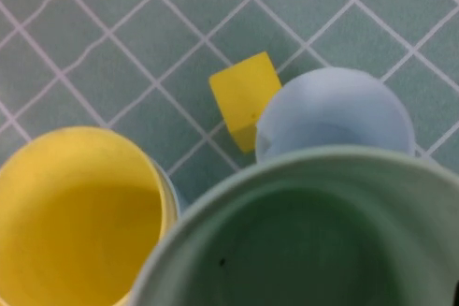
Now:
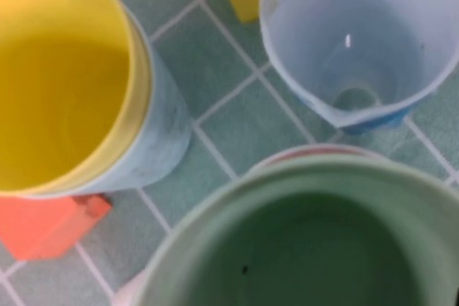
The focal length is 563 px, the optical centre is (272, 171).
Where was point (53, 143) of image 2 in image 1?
[91, 271]
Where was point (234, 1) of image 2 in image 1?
[236, 139]
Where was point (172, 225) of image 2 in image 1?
out of view
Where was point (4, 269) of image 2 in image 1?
out of view
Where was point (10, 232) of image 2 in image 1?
out of view
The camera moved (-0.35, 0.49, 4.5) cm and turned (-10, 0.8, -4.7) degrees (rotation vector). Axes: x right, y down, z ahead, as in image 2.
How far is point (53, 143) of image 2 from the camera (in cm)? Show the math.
Same point in image 1: (91, 271)
Lens distortion: small
Without the rotation = (91, 271) rotated by (10, -0.8, 4.7) degrees = (81, 157)
Shift in x = 81 − 53 = 28 px
Pixels from centre = 81 − 272 = -191 px
Depth = (focal length × move right − pixels from centre × move ahead) ÷ shift = (563 × (-0.35) − (-191) × 4.5) ÷ 28 = (-197.05 − (-859.5)) ÷ 28 = 662.45 ÷ 28 = 23.7 cm
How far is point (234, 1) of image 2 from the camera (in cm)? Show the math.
Same point in image 1: (236, 139)
Lens distortion: small
Without the rotation = (236, 139) rotated by (10, -0.8, 4.7) degrees = (234, 35)
Shift in y = 35 − 1 = 34 px
Pixels from centre = 35 − 171 = -136 px
Depth = (focal length × move down − pixels from centre × move ahead) ÷ shift = (563 × 0.49 − (-136) × 4.5) ÷ 34 = (275.87 − (-612)) ÷ 34 = 887.87 ÷ 34 = 26.1 cm
